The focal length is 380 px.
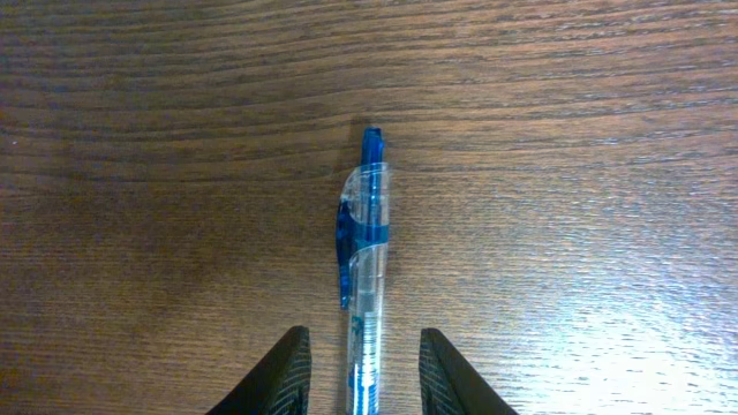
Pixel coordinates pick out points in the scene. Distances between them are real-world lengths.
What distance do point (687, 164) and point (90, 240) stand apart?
0.19 meters

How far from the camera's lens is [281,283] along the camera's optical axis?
0.409 ft

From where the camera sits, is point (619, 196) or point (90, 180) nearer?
point (619, 196)

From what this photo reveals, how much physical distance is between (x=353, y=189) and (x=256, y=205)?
0.04 meters

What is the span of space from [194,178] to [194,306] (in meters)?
0.04

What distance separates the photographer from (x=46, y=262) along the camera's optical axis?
139mm

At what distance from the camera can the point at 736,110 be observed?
0.10 metres

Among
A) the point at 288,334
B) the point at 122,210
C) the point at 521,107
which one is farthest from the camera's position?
the point at 122,210

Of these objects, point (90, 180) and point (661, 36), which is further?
point (90, 180)

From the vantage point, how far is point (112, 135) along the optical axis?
128 mm

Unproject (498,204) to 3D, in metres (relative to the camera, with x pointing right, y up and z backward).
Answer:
(0.039, 0.001, -0.111)

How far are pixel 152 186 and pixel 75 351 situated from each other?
74 mm

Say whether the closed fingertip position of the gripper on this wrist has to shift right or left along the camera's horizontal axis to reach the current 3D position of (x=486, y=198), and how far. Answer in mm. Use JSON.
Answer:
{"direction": "right", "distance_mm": 36}

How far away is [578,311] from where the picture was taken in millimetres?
111

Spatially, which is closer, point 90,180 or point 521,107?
point 521,107

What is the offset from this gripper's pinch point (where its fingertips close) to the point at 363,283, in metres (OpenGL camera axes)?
(0.000, 0.012, -0.017)

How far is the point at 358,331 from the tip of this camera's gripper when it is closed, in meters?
0.02

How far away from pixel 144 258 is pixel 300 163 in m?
0.07

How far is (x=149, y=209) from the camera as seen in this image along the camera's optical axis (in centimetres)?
12.9

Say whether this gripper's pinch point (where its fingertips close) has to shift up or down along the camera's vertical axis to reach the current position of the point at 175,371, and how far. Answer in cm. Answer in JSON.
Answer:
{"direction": "down", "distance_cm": 2.5}

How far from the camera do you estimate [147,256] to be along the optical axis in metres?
0.13

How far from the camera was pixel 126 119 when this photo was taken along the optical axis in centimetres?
12.7

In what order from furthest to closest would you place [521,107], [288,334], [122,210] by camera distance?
[122,210] > [521,107] > [288,334]

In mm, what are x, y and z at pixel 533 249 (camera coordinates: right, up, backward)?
(50, -13, -111)

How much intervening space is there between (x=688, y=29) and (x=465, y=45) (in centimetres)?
5.8

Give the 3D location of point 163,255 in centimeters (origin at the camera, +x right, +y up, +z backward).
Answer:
(-7.1, -1.7, -13.0)

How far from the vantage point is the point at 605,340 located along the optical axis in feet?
0.36
